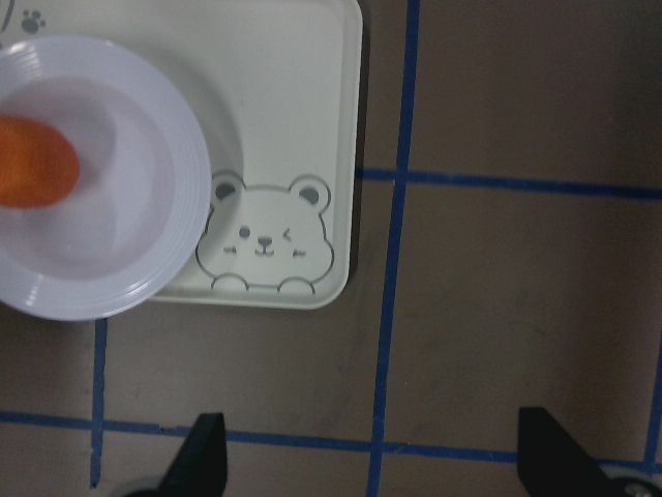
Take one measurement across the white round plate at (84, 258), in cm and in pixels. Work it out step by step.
True size ≈ 21.4 cm
Opposite edges: (105, 40), (105, 316)
Apparent size = 316 − 40 = 276 px
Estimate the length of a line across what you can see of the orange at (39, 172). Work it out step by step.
True size ≈ 6.3 cm
Opposite edges: (39, 122), (39, 206)
Apparent size = 206 − 122 = 84 px
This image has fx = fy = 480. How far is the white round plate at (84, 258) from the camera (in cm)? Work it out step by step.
Depth = focal length × true size / apparent size = 480 × 21.4 / 276 = 37.2 cm
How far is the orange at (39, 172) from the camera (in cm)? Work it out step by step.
Depth = focal length × true size / apparent size = 480 × 6.3 / 84 = 36.0 cm
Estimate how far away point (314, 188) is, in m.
0.396
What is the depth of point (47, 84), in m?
0.370
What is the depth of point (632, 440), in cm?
41.1
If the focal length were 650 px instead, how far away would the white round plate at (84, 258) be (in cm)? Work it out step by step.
Depth = focal length × true size / apparent size = 650 × 21.4 / 276 = 50.4 cm
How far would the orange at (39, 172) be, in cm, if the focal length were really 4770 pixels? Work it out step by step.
Depth = focal length × true size / apparent size = 4770 × 6.3 / 84 = 357.8 cm
